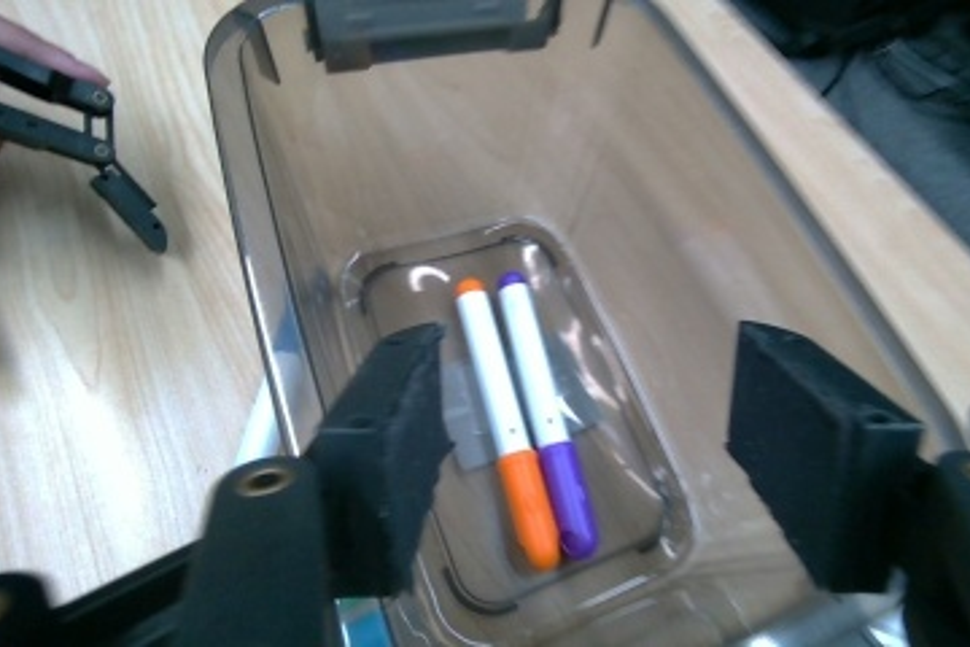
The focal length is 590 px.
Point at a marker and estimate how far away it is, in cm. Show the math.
Pixel: (561, 465)
Edge pixels: (511, 272), (584, 557)
Span in pixels = √((584 − 511)² + (557 − 272)²) = 294 px
Real span ≈ 13.3 cm
Depth = focal length × real span ÷ span in pixels = 590 × 13.3 ÷ 294 = 26.7 cm
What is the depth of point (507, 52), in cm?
24.0
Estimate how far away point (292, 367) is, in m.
0.133
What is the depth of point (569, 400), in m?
0.280
